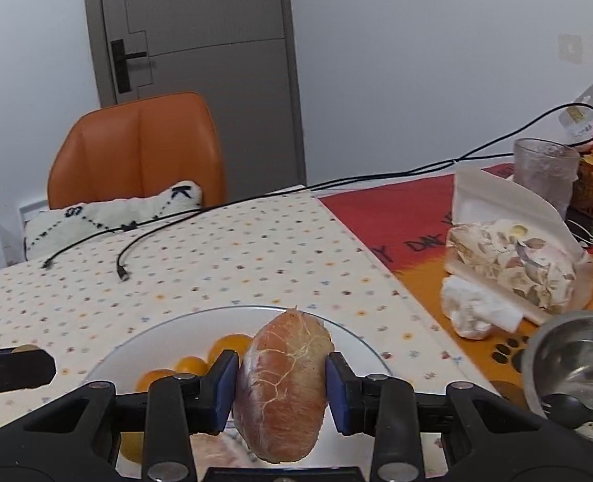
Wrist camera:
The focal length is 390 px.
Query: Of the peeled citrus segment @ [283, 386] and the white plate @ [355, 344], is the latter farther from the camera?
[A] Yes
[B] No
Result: A
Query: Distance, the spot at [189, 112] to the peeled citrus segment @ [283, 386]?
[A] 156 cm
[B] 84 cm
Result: B
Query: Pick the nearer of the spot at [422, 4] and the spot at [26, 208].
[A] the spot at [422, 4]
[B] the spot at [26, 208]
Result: A
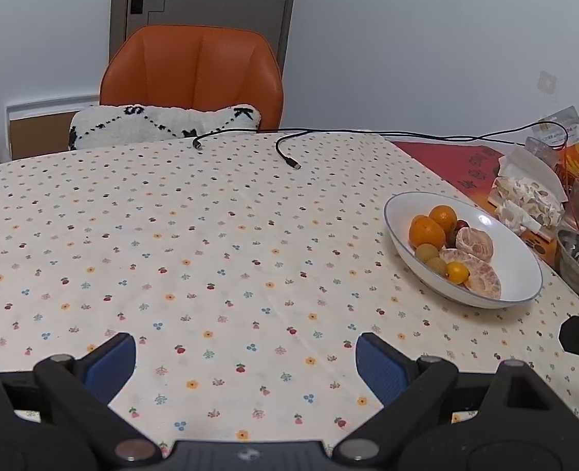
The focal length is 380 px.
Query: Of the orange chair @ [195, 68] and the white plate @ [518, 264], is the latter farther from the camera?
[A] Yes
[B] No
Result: B
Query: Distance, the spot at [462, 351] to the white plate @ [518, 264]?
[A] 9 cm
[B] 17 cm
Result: B
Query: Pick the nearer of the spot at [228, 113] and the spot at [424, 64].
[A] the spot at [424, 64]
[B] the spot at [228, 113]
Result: B
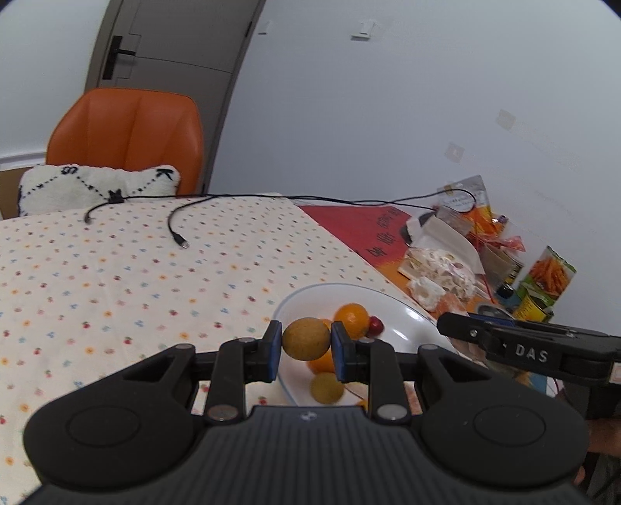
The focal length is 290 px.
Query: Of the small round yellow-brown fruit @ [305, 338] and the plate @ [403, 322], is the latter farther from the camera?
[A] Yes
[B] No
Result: A
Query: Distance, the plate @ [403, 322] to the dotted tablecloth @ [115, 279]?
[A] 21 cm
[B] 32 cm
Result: B
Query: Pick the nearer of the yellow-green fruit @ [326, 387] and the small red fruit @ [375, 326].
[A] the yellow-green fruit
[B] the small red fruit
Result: A
